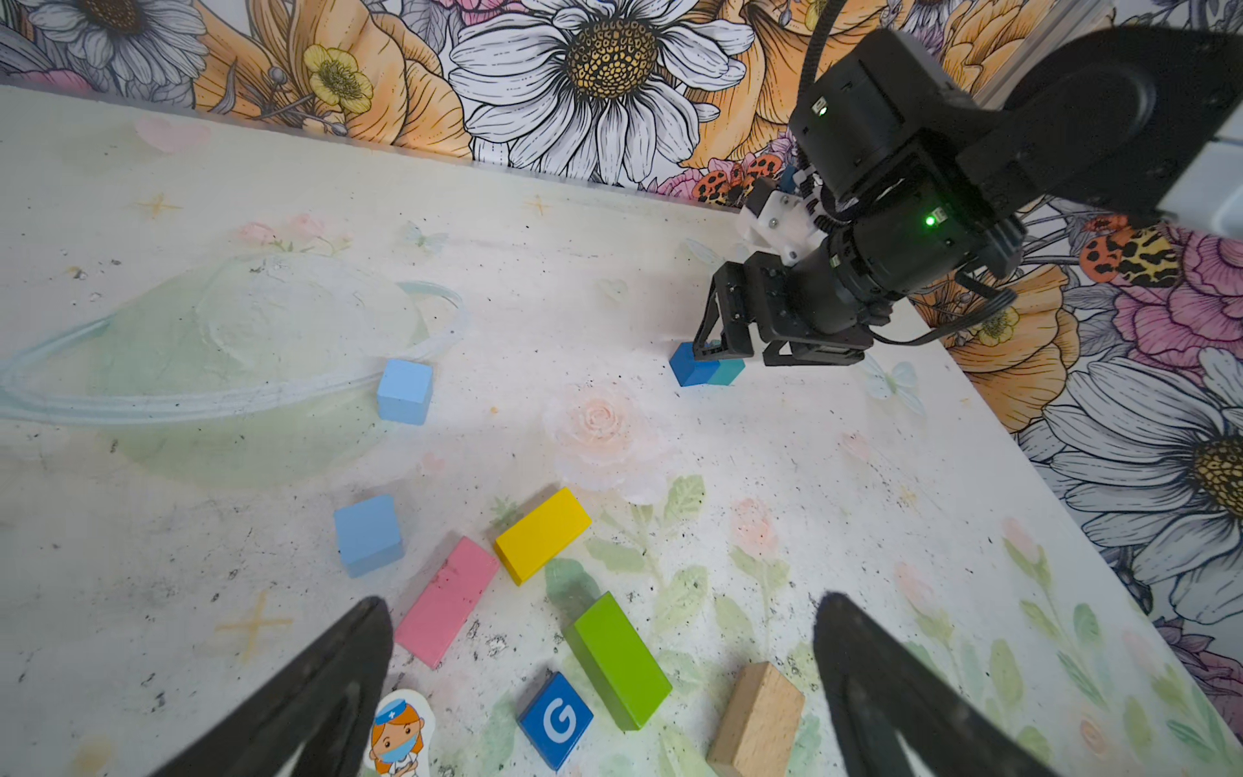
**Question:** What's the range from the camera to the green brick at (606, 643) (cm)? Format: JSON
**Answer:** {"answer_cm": 25.3}

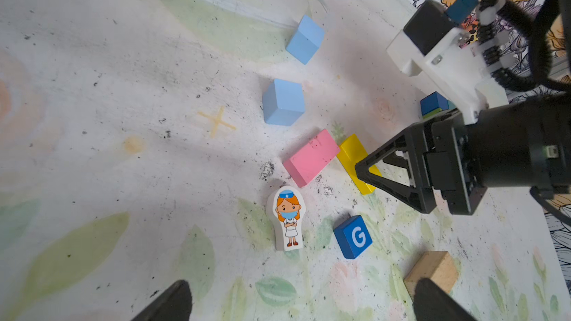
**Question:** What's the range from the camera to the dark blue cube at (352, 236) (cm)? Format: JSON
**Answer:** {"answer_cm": 22.5}

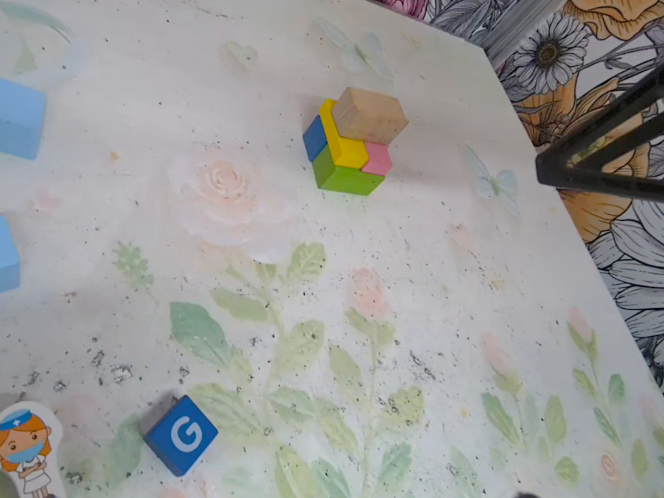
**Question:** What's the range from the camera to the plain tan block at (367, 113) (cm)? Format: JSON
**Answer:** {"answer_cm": 38.3}

